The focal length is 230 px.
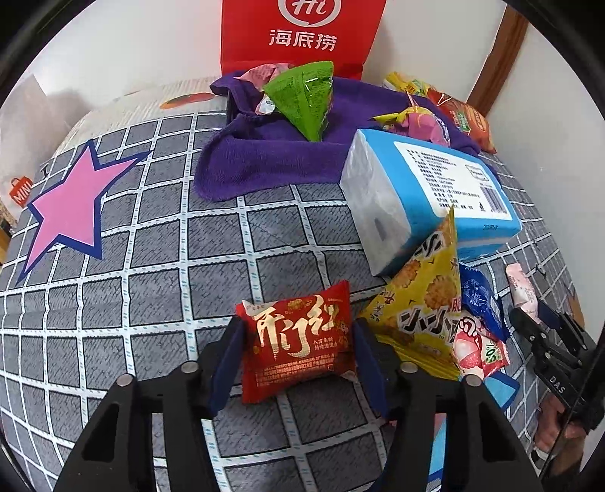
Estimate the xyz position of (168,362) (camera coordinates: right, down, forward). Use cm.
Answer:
(-7.1, 5.4, 10.4)

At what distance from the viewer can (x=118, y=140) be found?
0.178 metres

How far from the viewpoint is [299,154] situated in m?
0.154

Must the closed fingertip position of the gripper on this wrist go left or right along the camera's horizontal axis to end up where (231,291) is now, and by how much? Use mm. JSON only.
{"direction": "left", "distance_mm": 38}

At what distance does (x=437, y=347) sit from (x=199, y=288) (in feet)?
0.436

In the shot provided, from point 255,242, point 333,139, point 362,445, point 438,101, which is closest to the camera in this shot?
point 362,445

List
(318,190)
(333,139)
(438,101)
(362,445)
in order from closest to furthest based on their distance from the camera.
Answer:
(362,445), (318,190), (333,139), (438,101)

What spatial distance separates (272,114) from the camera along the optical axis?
0.674 feet

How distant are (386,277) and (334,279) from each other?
0.037 metres

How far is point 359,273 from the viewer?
0.488 feet

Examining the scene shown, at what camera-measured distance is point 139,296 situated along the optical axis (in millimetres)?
117

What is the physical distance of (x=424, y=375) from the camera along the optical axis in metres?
0.067

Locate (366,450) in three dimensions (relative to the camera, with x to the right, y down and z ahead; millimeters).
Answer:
(37, 101, 91)

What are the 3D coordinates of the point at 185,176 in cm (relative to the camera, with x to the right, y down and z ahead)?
(-9.3, -7.1, 16.7)

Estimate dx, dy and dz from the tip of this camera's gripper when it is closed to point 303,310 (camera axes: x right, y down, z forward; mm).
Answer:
(3, -12, -22)

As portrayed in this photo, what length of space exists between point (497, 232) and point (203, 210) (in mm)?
222

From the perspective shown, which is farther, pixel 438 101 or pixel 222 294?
pixel 438 101

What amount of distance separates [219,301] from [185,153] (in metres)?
0.147

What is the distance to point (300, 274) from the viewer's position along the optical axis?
0.142m

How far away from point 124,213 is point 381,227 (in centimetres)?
18.8

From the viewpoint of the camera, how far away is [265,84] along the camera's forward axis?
0.615 ft

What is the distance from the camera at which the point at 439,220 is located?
10.9cm

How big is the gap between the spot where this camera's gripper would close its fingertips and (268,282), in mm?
29

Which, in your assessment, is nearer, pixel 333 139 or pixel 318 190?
pixel 318 190

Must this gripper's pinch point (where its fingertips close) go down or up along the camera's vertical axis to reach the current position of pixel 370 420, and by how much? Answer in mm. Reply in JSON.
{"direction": "down", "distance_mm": 51}

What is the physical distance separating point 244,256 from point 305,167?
0.081m

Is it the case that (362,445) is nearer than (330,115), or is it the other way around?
(362,445)
